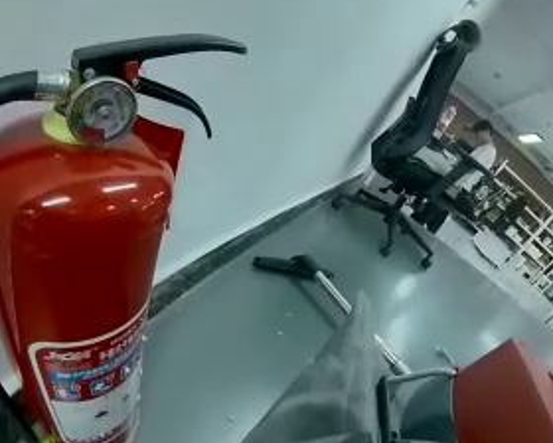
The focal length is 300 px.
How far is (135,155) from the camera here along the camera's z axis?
0.640 ft

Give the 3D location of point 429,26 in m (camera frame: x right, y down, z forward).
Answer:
(0.524, -0.798, 1.009)

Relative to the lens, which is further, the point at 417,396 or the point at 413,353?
the point at 413,353

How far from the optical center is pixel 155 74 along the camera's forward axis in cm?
30.9

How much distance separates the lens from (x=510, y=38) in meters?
3.000

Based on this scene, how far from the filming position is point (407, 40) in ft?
3.075

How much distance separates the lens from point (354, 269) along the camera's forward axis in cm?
111.9

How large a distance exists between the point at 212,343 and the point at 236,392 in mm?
115

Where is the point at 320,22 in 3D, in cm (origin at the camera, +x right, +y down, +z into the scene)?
(5.5, -34.2, 48.9)

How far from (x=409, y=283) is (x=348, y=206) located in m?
0.637

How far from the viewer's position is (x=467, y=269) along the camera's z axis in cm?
206.2

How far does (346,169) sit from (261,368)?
1.271 metres

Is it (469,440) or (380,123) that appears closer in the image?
(469,440)

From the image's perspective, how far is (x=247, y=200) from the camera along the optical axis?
0.730m

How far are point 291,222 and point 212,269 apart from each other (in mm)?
524

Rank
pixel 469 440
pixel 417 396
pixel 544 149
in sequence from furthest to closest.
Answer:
pixel 544 149
pixel 417 396
pixel 469 440

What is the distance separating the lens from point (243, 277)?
2.577 ft

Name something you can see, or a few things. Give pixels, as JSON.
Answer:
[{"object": "bag", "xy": [332, 390]}]
